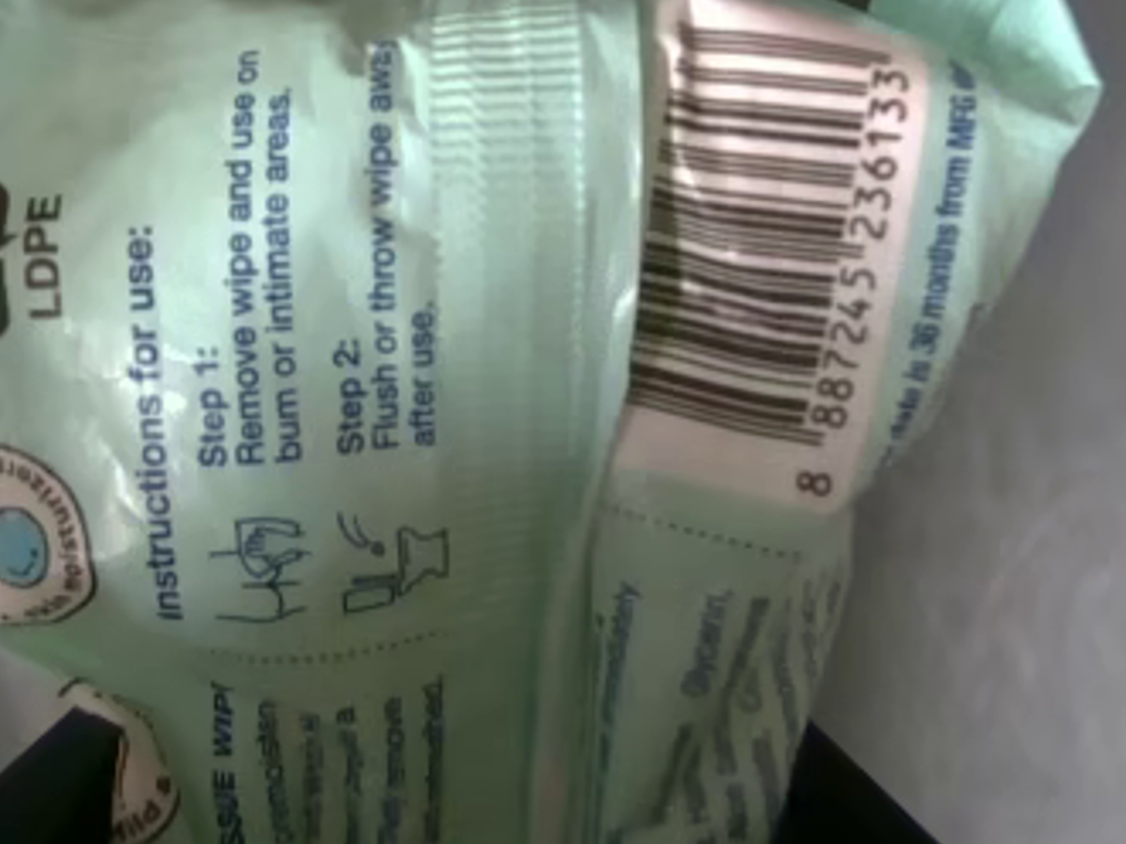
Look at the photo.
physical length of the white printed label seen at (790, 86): 28 mm.
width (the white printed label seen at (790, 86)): 14 mm.
